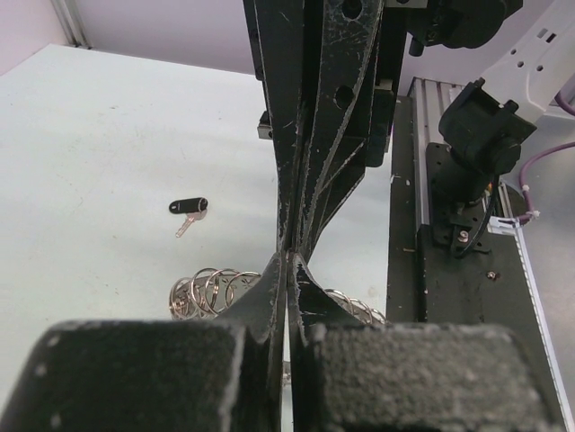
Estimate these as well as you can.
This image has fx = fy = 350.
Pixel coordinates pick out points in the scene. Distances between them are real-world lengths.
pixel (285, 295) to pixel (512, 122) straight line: 363 mm.
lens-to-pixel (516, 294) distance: 388 mm.
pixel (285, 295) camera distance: 101 mm.
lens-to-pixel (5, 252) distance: 391 mm.
